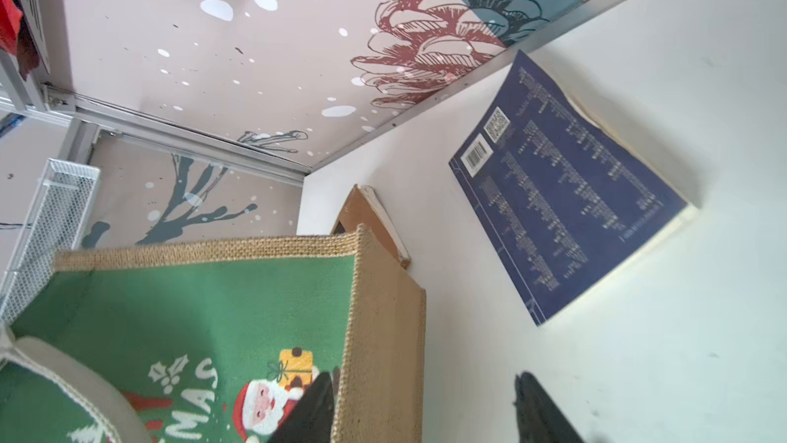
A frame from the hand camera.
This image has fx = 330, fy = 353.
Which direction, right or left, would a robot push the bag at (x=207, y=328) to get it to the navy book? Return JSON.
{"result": "right"}
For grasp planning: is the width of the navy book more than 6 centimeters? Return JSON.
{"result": true}
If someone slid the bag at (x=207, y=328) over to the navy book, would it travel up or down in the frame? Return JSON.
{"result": "up"}
